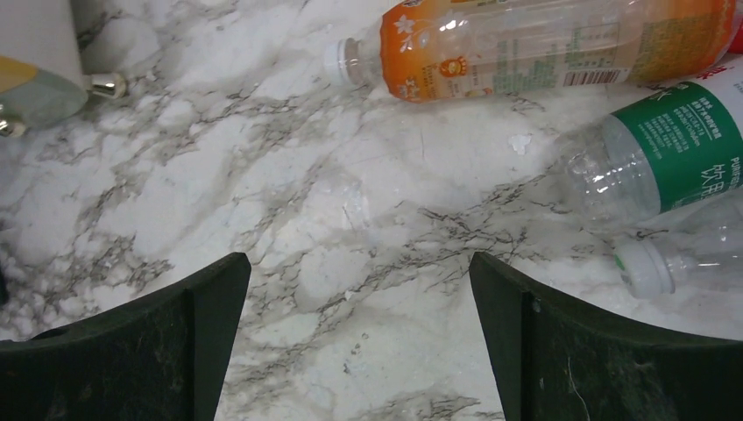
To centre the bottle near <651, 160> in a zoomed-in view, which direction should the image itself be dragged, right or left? left
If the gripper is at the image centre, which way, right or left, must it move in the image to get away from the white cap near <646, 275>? left
